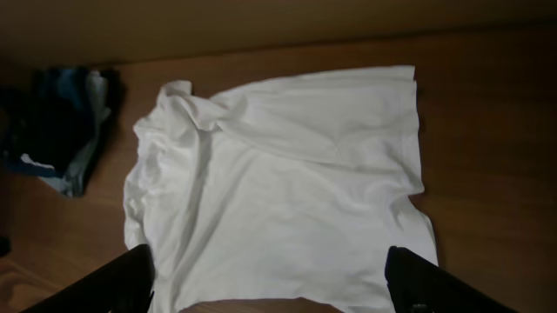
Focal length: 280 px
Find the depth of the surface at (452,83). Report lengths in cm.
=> 46.6 cm
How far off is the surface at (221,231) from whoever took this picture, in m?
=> 0.536 m
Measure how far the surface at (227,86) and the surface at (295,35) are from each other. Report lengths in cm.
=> 17.9 cm
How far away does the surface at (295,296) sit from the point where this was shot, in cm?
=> 46.0 cm
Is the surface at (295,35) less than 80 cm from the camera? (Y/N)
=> Y
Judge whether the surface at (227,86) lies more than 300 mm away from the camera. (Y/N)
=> Y
